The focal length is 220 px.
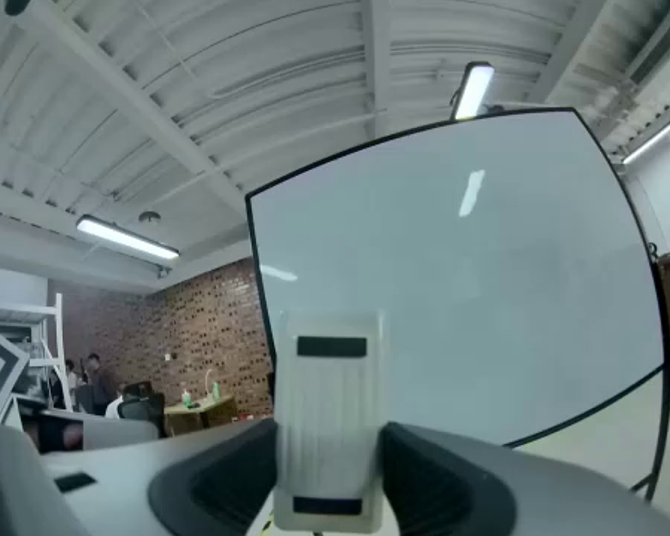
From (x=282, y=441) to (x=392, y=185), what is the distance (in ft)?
2.101

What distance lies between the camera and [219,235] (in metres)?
3.105

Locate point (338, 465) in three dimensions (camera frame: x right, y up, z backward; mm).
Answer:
(2, -91, -80)

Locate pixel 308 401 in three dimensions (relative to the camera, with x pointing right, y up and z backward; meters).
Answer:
(-0.012, -0.062, -0.093)

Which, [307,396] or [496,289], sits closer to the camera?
[307,396]

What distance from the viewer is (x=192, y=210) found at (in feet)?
7.915

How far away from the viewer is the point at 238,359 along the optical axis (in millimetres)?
2602

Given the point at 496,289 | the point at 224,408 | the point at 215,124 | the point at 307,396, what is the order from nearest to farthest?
1. the point at 307,396
2. the point at 496,289
3. the point at 215,124
4. the point at 224,408

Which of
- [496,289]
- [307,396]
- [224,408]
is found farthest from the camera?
[224,408]

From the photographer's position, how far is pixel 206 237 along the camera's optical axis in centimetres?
302.2

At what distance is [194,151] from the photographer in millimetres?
1635

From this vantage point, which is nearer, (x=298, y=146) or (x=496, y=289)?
(x=496, y=289)

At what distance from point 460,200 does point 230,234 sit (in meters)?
3.163

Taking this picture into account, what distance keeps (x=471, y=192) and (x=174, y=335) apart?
12.316 feet

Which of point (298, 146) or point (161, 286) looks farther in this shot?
point (161, 286)

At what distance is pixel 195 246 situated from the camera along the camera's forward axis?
10.370 feet

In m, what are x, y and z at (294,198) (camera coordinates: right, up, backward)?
(-0.121, 0.209, -0.667)

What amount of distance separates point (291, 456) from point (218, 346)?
3.173m

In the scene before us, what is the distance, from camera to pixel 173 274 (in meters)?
3.073

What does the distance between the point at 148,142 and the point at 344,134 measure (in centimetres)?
171.9

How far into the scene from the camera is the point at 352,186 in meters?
0.634

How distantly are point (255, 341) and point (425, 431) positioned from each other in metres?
2.894

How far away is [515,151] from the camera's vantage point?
22.22 inches
